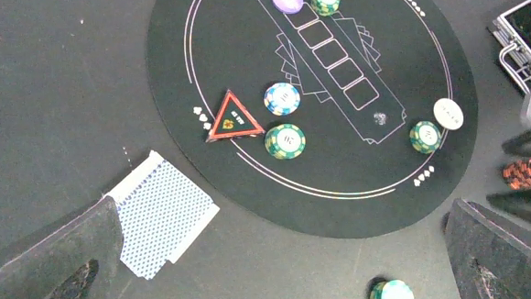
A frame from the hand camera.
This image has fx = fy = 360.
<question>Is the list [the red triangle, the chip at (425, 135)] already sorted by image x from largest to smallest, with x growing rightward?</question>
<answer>No</answer>
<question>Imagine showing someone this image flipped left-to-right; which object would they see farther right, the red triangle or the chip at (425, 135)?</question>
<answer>The red triangle</answer>
